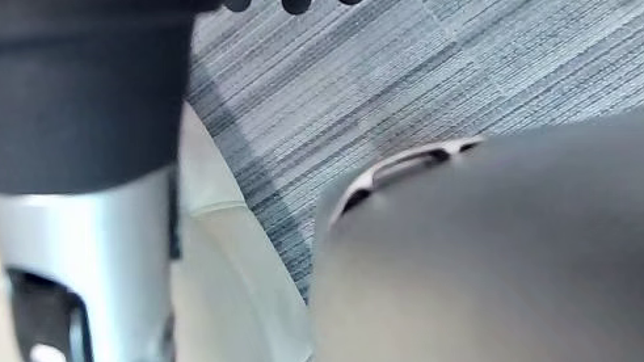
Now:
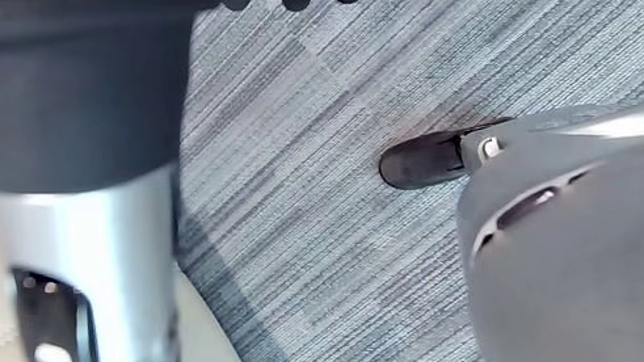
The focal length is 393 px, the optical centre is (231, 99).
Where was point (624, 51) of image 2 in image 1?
out of view
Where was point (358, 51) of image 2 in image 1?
[475, 0]
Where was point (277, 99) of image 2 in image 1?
[373, 43]
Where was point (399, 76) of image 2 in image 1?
[519, 30]
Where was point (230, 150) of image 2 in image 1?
[312, 93]
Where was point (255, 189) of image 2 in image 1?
[337, 136]
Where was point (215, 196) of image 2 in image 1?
[290, 140]
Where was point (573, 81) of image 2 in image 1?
out of view
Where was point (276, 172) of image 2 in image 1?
[363, 120]
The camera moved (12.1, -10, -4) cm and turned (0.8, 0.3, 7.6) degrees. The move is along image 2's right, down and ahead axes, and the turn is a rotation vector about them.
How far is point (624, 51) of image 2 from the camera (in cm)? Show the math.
Match in image 1: out of view, so can't triangulate
Depth ≈ 45.6 cm
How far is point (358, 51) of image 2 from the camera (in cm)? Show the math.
Match in image 1: (475, 0)
Lens distortion: small
Without the rotation = (475, 0) rotated by (-0.8, -0.3, -7.6) degrees = (456, -25)
Parallax in x = 456 − 358 = 98 px
Pixels from centre = 456 − 231 = 225 px
Depth = (focal length × move right − pixels from centre × move ahead) / parallax = (393 × 12.1 − 225 × (-4)) / 98 = (4755.3 − (-900)) / 98 = 5655.3 / 98 = 57.7 cm
